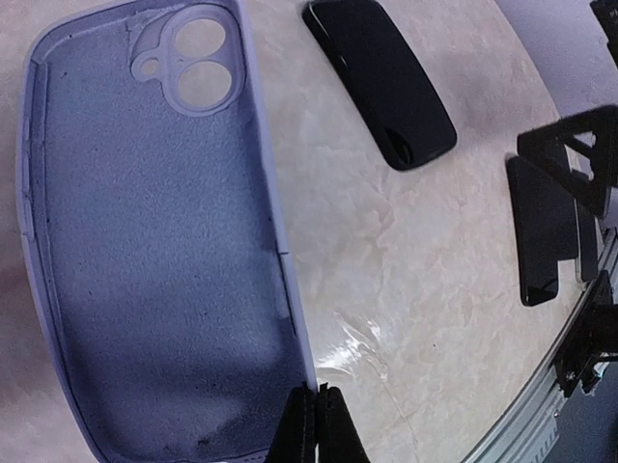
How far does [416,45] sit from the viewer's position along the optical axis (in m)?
0.267

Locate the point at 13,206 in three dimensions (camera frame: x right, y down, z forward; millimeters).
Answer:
(-163, -14, 137)

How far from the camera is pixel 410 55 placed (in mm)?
245

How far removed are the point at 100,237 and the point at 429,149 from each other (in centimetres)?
22.1

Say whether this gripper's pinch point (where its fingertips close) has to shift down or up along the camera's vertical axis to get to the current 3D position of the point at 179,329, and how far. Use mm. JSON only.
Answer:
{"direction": "up", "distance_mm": 24}

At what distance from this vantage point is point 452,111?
10.64 inches

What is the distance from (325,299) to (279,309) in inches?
4.25

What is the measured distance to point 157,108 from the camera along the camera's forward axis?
87 mm

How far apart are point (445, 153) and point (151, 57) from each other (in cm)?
22.0

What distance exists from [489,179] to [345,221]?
0.519 feet

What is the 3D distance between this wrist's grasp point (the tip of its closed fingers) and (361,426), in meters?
0.132

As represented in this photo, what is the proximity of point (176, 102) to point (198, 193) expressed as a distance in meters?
0.028

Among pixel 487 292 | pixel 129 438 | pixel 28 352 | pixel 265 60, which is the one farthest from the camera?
pixel 487 292

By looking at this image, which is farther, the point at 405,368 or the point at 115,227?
the point at 405,368

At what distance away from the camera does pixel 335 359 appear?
197 millimetres

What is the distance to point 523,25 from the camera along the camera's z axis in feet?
1.206

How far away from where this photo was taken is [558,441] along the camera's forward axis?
0.930 ft

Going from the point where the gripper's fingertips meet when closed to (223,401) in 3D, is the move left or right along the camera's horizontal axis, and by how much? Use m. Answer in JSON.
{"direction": "left", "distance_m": 0.026}

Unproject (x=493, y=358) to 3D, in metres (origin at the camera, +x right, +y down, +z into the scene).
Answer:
(0.159, 0.109, 0.251)

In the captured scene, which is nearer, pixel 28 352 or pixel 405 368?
pixel 28 352

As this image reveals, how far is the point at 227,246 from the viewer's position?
92 millimetres

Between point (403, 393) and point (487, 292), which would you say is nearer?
point (403, 393)

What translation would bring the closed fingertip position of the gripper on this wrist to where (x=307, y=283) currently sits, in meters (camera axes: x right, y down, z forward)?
(-0.003, -0.021, 0.103)

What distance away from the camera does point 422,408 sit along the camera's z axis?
216 mm

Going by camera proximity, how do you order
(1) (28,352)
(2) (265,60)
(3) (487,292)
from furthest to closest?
(3) (487,292), (2) (265,60), (1) (28,352)

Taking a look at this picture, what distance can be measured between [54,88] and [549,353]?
0.435 metres

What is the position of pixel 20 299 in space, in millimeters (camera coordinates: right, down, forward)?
(-154, 36, 133)
